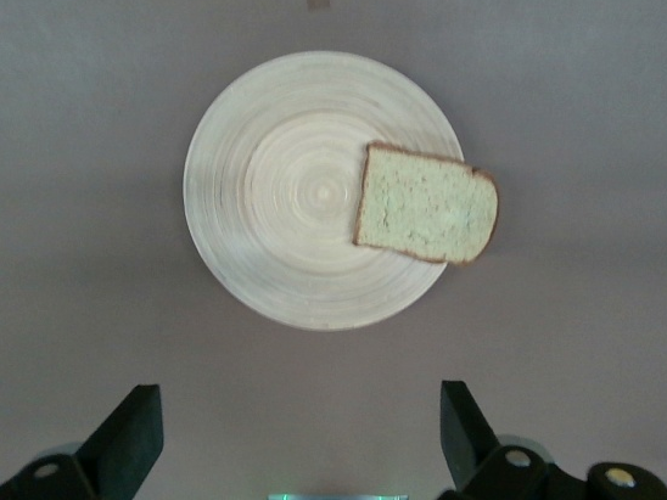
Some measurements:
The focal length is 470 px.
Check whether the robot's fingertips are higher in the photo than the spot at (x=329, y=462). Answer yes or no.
Yes.
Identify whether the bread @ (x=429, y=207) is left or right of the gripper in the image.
I'm going with right.
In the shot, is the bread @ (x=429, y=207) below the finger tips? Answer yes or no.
No.
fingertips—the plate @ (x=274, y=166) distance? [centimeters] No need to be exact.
38 cm in a straight line.
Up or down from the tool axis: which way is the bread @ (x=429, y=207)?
The gripper should go up.
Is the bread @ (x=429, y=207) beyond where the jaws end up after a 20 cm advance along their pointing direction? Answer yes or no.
Yes
